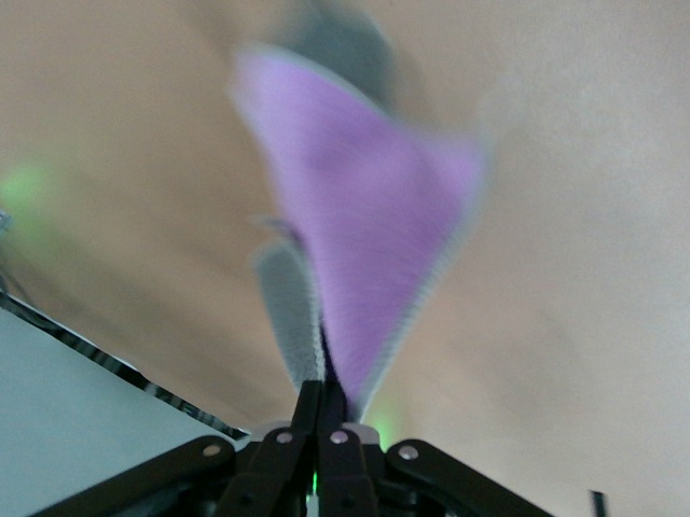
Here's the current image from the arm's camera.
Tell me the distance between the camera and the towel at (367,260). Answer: approximately 19.4cm
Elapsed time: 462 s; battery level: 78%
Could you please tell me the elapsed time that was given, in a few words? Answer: 462 seconds
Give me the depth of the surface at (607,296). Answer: approximately 51.5cm
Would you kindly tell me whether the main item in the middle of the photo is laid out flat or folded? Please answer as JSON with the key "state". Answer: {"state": "folded"}
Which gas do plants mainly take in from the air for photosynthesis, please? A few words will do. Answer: Carbon dioxide
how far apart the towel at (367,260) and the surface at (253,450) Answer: approximately 10.0cm
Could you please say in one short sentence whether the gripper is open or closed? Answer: The gripper is closed, with its fingertips together.
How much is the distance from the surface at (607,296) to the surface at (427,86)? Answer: approximately 35.1cm
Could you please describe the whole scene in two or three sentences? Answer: A black gripper holds a purple cloth with grey edging, and part of the cloth looks blurred. Behind it is a plain beige surface with a few faint green glows. A pale bluish-white area with a dark, patterned edge is visible at the lower left.
